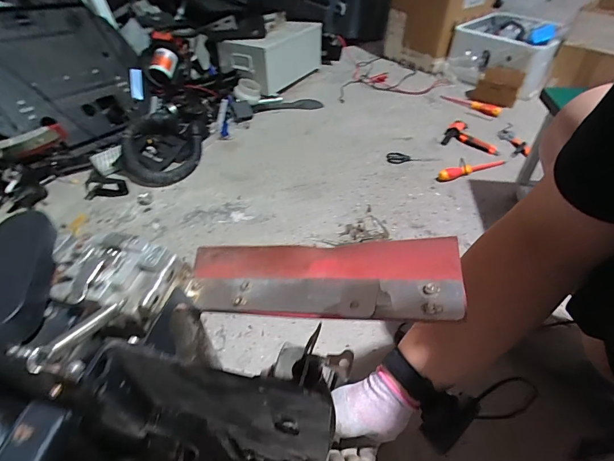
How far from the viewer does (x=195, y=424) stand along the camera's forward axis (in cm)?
31.0

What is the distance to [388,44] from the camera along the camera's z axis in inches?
68.34

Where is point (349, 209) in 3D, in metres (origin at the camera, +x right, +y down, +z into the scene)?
(0.117, -0.058, 0.970)

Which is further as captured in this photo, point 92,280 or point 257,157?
point 257,157

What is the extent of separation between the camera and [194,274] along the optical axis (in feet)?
1.038

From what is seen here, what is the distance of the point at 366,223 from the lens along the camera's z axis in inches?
36.64

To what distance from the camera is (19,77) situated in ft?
3.023

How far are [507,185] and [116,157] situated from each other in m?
1.124

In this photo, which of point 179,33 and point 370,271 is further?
point 179,33

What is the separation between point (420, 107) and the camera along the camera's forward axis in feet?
4.539

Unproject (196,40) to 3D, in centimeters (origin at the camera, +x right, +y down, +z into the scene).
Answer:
(-35.2, -60.8, 113.7)

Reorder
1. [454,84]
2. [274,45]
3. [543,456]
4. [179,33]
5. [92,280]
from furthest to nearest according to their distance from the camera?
[454,84] > [274,45] > [179,33] > [543,456] > [92,280]

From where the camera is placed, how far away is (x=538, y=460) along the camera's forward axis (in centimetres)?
50.9

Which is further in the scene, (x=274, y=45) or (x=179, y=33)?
(x=274, y=45)

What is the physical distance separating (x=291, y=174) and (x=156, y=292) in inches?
31.37

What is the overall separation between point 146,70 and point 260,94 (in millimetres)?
376

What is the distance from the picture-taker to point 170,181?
100.5 centimetres

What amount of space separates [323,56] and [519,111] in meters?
0.825

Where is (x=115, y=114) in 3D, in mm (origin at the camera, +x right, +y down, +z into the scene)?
(-572, -345, 1059)

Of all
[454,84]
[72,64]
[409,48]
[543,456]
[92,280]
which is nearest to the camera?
[92,280]

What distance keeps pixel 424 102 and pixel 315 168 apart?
64.4cm

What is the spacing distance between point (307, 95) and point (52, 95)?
0.816m

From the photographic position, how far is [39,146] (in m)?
0.923
